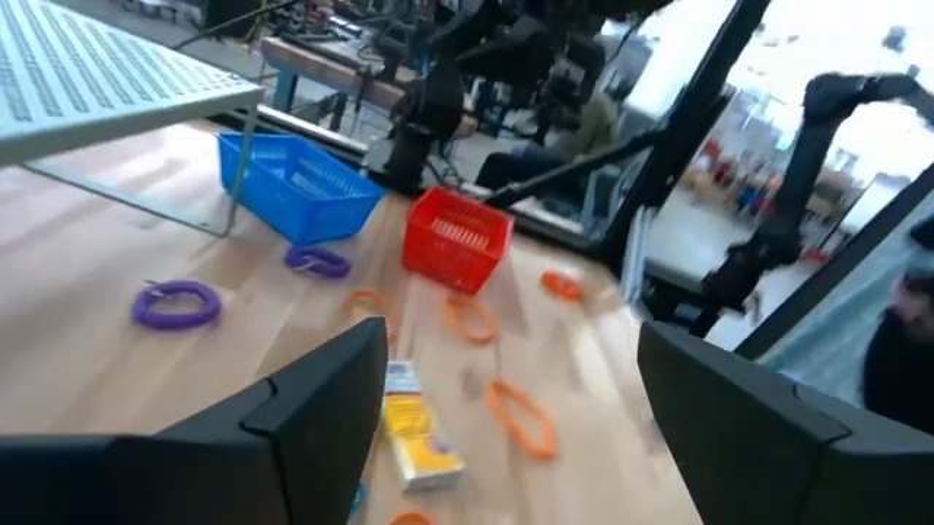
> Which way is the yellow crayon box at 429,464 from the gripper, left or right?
left
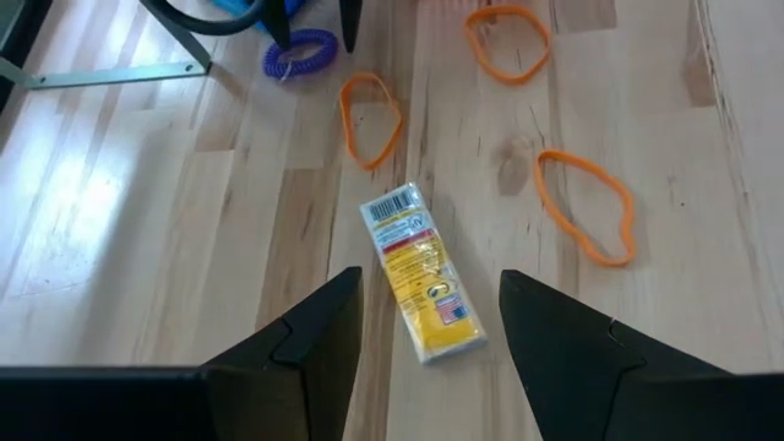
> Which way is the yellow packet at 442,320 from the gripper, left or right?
right
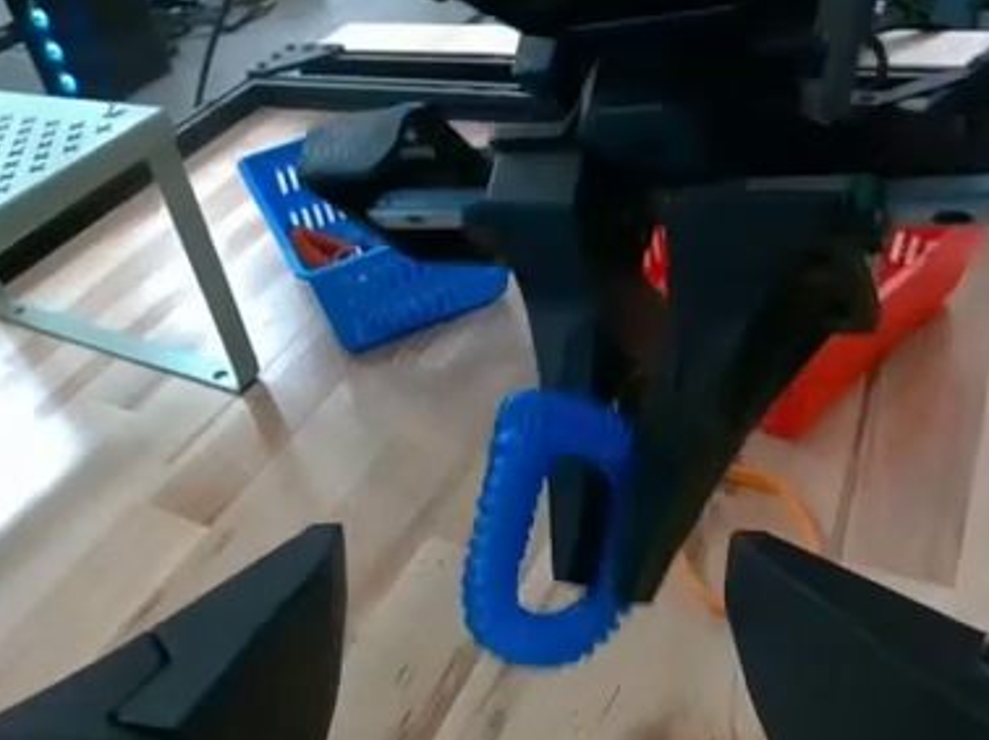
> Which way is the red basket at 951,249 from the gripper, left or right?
right
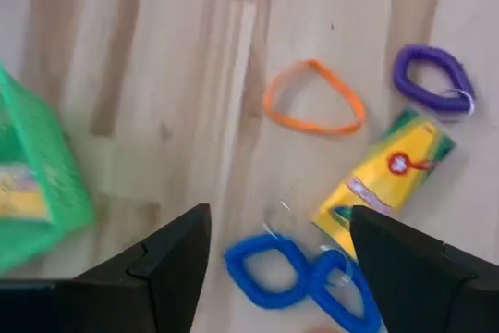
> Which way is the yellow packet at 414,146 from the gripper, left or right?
right
